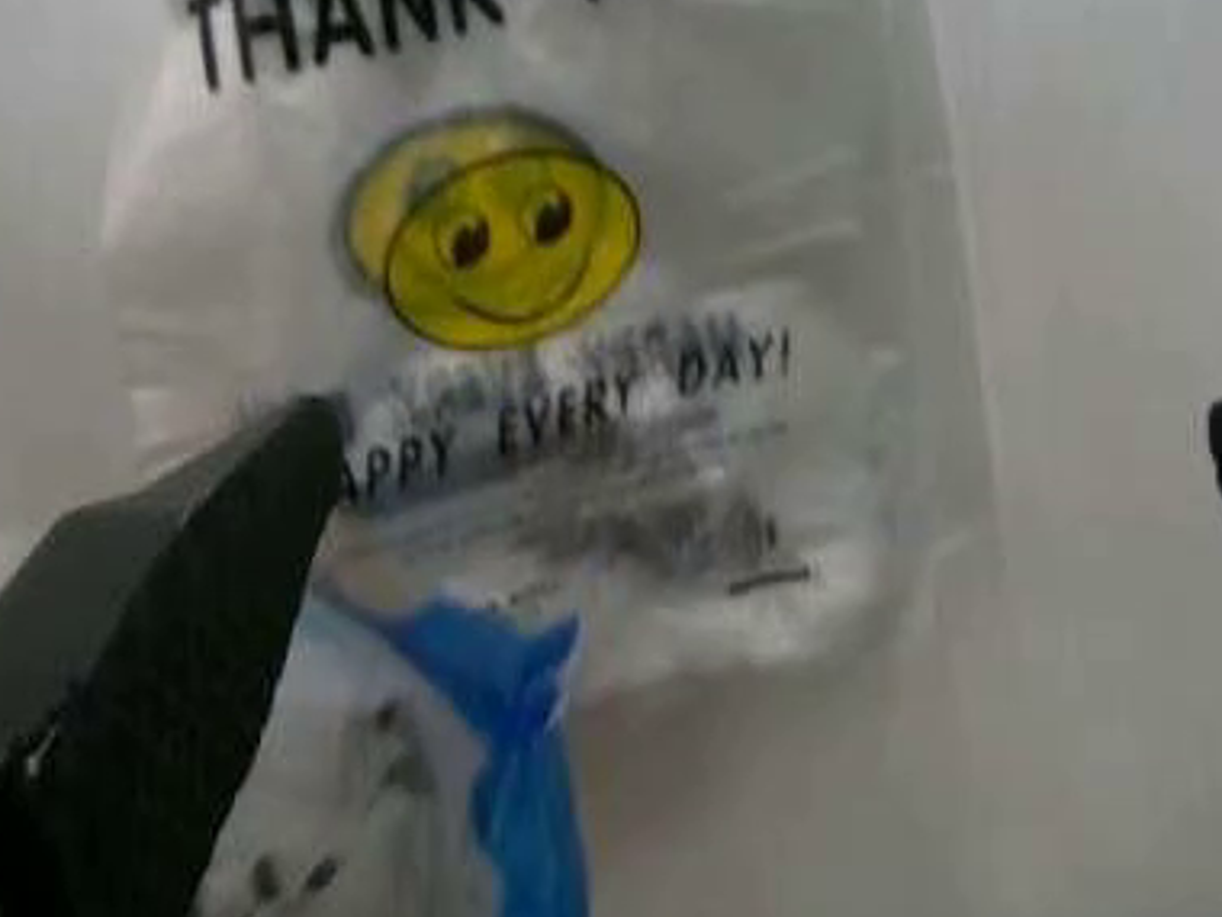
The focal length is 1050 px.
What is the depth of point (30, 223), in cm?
48.5
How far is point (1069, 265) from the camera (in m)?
0.431
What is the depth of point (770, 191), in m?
0.427
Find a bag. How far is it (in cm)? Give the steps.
Location: (532, 152)
Edges: (114, 160), (943, 160)
Size in the image = 943 - 114 = 829 px
Physical size ~ 33.8 cm
Distance from the camera = focal length * physical size / size in the image = 1050 * 33.8 / 829 = 42.8 cm
